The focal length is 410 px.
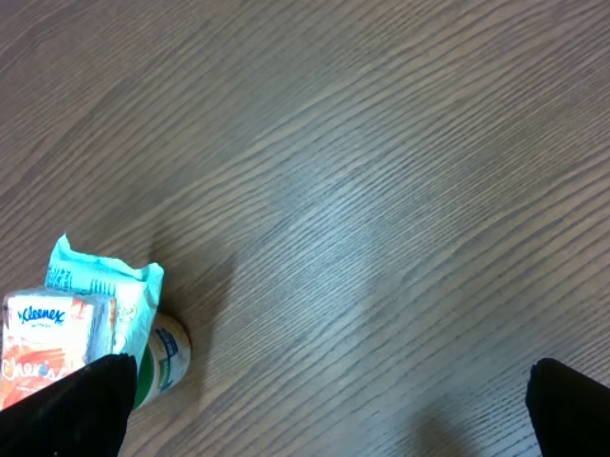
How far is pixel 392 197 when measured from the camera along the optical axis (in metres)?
0.33

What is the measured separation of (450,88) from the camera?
32.9cm

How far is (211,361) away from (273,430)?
0.08 meters

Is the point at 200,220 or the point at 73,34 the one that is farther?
the point at 73,34

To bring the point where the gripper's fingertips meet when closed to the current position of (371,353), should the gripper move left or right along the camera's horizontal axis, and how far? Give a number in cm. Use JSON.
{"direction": "right", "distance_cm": 4.8}

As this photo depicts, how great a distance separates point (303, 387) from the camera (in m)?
0.34

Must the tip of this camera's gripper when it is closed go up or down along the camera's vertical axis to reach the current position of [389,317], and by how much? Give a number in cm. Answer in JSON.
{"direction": "down", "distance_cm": 3.8}

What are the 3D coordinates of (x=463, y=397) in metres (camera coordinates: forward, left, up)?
(0.312, -0.123, -0.132)

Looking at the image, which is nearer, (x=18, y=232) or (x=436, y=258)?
(x=436, y=258)

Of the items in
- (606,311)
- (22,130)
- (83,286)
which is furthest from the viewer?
(22,130)

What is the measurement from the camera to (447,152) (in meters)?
0.33

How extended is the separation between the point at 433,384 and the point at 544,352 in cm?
8.7

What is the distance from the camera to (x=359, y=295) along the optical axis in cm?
33.4

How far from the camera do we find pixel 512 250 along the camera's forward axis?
12.24 inches

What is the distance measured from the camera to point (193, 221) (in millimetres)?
367

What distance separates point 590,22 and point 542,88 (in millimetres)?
65

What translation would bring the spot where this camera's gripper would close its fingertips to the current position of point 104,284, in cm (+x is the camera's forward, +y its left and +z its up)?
(16.2, 12.6, 0.0)

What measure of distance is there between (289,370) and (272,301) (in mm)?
58

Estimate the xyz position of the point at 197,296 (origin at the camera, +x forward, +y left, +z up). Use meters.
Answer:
(0.362, 0.092, -0.059)

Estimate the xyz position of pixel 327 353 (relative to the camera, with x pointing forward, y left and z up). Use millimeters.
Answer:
(336, -19, -102)

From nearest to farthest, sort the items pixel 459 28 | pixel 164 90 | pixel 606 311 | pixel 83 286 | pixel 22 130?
pixel 83 286, pixel 606 311, pixel 459 28, pixel 164 90, pixel 22 130

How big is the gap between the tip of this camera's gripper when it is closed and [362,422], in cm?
26.5

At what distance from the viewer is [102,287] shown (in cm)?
25.6

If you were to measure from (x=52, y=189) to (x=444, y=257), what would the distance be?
358mm

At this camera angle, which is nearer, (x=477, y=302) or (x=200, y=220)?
(x=477, y=302)

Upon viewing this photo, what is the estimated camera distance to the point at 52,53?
1.338 ft

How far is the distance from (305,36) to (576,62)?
222mm
